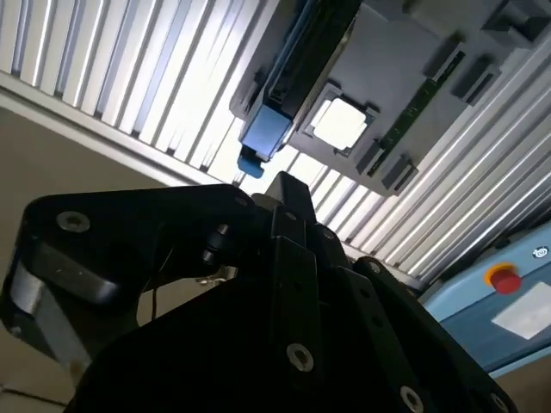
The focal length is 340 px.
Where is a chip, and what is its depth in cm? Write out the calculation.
Position in the image: (340, 120)
Edge pixels: (329, 143), (353, 107)
Apparent size = sqrt((353 - 329)^2 + (143 - 107)^2) = 43 px
Real size ≈ 4.1 cm
Distance = focal length * real size / apparent size = 340 * 4.1 / 43 = 32.4 cm
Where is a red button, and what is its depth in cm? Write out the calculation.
Position in the image: (504, 277)
Edge pixels: (503, 262), (503, 293)
Apparent size = 293 - 262 = 31 px
Real size ≈ 3.6 cm
Distance = focal length * real size / apparent size = 340 * 3.6 / 31 = 39.5 cm
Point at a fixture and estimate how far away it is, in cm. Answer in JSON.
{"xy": [405, 52], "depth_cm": 31.0}
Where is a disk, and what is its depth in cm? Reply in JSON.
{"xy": [268, 129], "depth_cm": 19.3}
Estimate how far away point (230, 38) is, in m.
0.311
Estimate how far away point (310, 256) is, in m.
0.098
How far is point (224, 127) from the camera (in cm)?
35.4
